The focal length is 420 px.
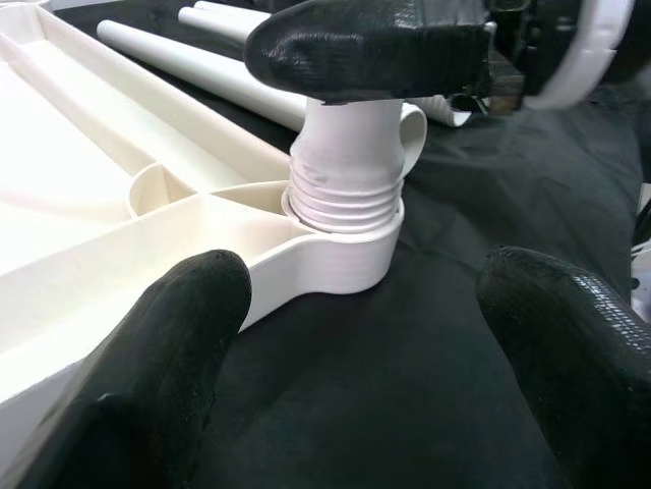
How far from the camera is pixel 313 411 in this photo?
0.159 m

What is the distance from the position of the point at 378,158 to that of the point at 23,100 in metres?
0.279

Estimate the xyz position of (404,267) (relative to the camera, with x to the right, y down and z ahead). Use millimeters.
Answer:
(41, 13, 226)

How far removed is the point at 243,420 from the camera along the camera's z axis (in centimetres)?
15.4

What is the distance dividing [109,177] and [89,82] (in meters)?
0.139

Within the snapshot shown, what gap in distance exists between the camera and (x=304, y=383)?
0.167 metres

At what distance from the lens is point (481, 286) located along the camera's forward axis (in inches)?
3.92

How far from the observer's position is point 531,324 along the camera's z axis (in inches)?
3.04

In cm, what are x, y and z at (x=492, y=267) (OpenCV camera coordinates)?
(3.7, 0.5, 9.4)

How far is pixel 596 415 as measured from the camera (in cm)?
6.2

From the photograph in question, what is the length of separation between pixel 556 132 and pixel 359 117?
323 millimetres

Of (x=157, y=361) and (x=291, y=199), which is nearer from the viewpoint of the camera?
(x=157, y=361)

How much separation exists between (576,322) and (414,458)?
0.105 metres

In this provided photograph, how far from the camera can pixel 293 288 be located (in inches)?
7.48

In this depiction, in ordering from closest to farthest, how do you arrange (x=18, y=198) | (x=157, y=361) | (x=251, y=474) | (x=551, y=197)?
(x=157, y=361) < (x=251, y=474) < (x=18, y=198) < (x=551, y=197)

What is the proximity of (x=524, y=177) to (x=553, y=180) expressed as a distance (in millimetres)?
23

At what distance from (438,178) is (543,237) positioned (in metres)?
0.084

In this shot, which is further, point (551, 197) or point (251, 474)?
point (551, 197)

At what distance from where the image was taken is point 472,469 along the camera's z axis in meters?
0.150

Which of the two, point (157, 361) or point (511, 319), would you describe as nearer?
point (157, 361)

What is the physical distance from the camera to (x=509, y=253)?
9.3 cm

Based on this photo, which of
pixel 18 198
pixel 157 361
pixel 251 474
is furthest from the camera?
pixel 18 198

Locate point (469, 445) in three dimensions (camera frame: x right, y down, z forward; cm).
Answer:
(5.3, 7.6, 15.6)
